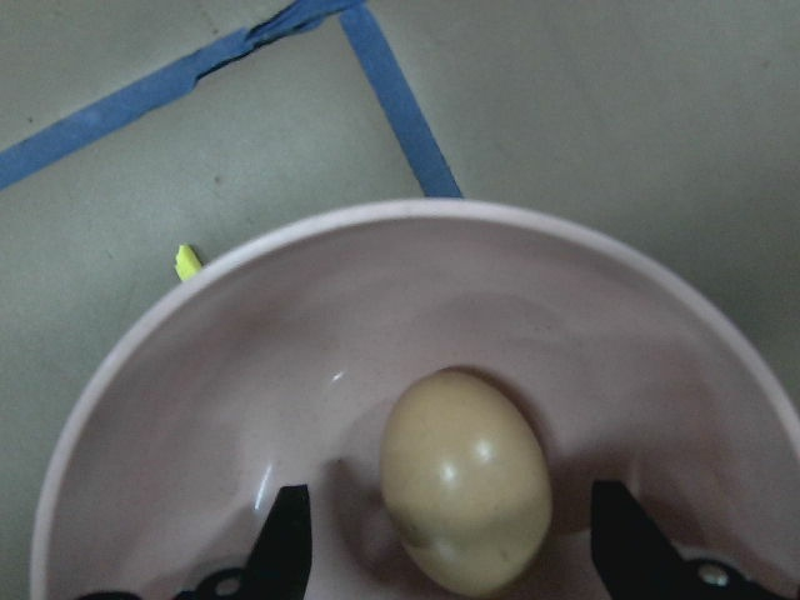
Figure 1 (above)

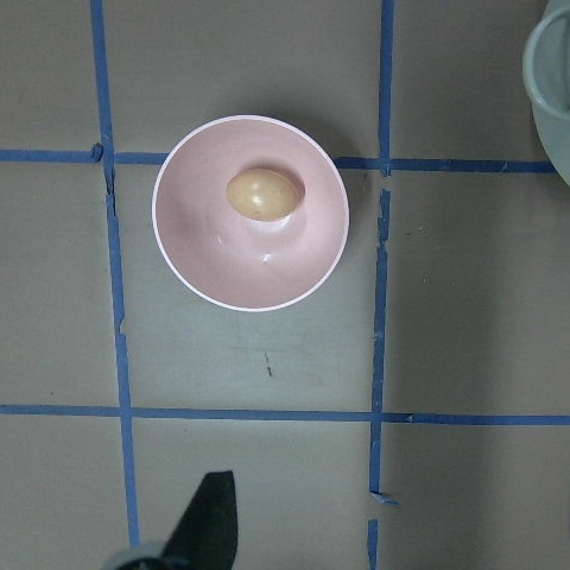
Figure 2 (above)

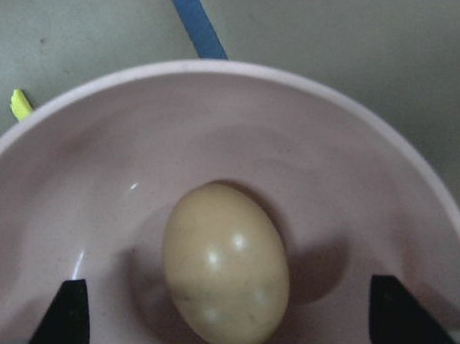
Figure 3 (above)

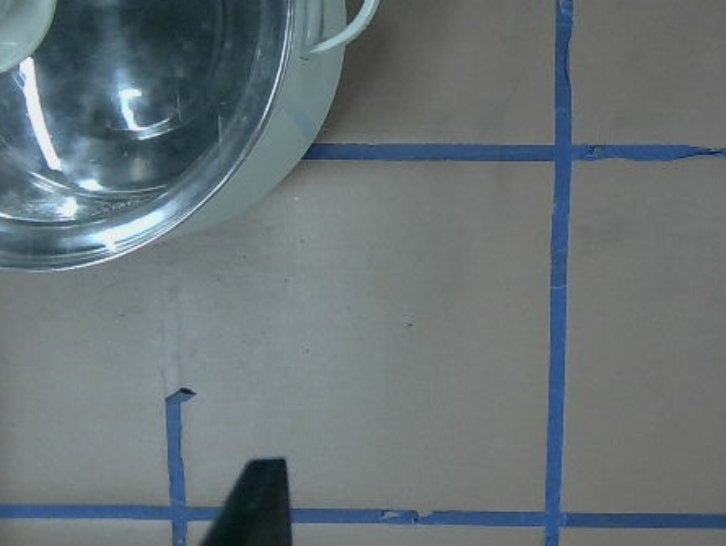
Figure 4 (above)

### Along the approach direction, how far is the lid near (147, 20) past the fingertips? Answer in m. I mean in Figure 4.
0.264 m ahead.

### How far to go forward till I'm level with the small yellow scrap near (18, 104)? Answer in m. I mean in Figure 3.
Approximately 0.029 m.

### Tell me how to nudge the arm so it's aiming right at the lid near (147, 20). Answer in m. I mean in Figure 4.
Move 0.182 m to the left and 0.131 m up to align with the lid near (147, 20).

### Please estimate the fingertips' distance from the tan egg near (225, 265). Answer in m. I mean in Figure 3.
Distance is 0.012 m.

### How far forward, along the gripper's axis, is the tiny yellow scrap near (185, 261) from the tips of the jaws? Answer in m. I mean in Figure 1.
0.018 m along the approach axis.

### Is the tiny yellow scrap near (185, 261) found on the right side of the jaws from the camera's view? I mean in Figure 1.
no

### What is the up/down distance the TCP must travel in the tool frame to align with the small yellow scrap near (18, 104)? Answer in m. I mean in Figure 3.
About 0.063 m up.

